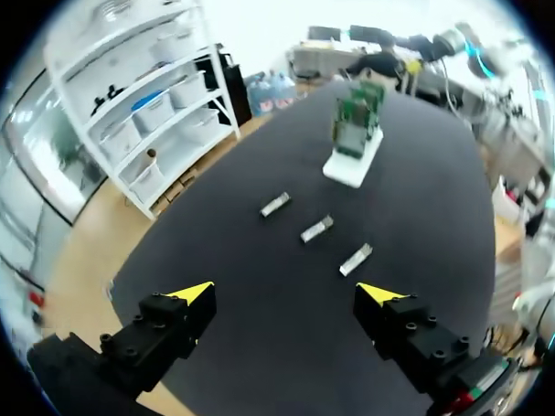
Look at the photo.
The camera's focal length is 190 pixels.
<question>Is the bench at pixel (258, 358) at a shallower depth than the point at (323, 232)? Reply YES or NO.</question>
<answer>YES</answer>
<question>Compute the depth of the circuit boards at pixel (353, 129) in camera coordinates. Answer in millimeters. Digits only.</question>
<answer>288</answer>
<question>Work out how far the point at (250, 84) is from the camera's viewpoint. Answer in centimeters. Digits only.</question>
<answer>199.0</answer>
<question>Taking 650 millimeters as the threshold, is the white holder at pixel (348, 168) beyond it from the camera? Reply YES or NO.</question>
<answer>NO</answer>
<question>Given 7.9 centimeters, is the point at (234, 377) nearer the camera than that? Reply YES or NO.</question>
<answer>NO</answer>
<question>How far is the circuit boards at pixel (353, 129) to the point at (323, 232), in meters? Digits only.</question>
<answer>0.181</answer>
